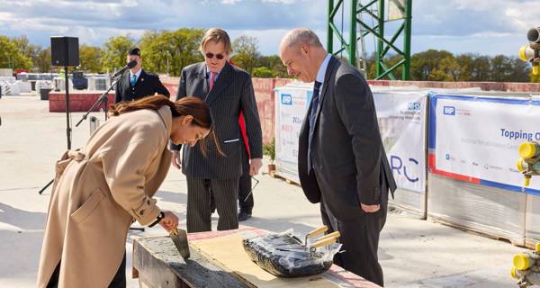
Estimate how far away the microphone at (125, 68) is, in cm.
725.4
